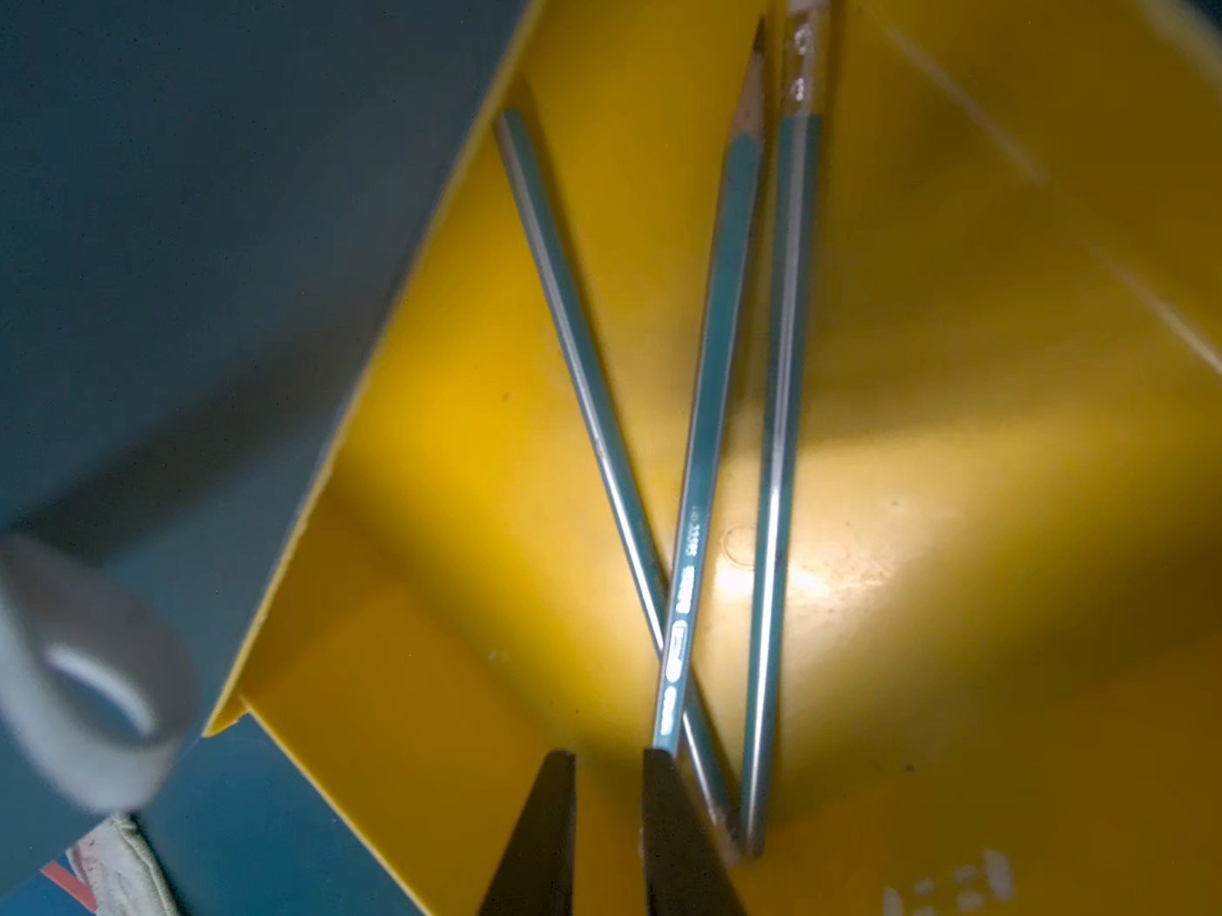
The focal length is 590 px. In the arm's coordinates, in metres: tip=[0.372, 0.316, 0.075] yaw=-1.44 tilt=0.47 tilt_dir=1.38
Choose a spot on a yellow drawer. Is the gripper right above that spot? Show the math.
Yellow drawer: pixel (1107, 776)
Spot straight below the gripper: (721, 621)
Error right in the image ≈ 0.072 m
Error up in the image ≈ -0.002 m
Image right, in the arm's axes = (cos(yaw), sin(yaw)) = (cos(-1.44), sin(-1.44)) = (0.130, -0.991)
Image up, in the arm's axes = (-sin(yaw), cos(yaw)) = (0.991, 0.130)
Move = error right · image right + error up · image up = 0.072 · (0.130, -0.991) + (-0.002) · (0.991, 0.130) = (0.007, -0.072) m
Target = tip + move = (0.372, 0.316) + (0.007, -0.072) = (0.379, 0.244) m
Distance to move = √(0.007² + (-0.072)²) = 0.072 m
Lined up (within 0.02 m)? 0.072 ≥ 0.02, so no
